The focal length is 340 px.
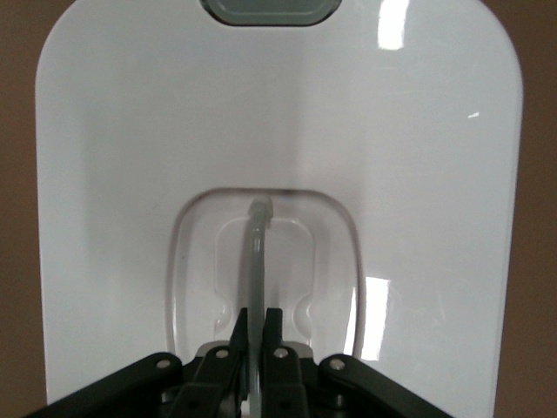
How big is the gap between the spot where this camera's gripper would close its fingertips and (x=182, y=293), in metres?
0.049

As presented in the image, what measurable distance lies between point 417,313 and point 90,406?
0.152 meters

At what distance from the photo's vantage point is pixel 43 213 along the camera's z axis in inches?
7.01

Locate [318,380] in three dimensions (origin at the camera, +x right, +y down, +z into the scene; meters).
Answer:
(0.012, 0.055, 0.110)

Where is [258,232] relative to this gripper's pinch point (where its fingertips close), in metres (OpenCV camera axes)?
(-0.001, -0.053, 0.002)

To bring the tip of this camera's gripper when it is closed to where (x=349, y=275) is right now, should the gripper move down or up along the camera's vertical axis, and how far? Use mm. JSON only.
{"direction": "up", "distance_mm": 30}

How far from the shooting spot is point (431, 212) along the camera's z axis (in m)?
0.172

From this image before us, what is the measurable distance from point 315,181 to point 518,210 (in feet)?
0.348

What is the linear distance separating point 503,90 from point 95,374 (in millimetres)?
267

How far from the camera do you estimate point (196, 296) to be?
180mm

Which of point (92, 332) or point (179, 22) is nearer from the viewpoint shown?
point (179, 22)

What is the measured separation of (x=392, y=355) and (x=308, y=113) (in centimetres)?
13.3

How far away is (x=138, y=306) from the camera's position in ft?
0.603

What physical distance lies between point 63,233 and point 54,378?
3.41 inches

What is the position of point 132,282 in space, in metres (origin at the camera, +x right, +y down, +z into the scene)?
(-0.081, 0.038, 0.182)

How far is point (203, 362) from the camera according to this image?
4.47 inches

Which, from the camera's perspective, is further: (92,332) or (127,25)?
(92,332)

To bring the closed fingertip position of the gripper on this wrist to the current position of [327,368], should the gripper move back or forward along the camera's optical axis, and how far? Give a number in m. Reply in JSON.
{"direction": "back", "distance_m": 0.056}

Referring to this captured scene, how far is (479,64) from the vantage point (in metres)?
0.163

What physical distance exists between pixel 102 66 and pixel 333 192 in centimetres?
13.0

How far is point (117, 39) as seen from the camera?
0.163 m

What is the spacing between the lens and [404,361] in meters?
0.182

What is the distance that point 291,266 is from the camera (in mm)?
174

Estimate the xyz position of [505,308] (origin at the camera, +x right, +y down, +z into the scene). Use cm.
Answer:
(12.1, 5.2, 18.1)
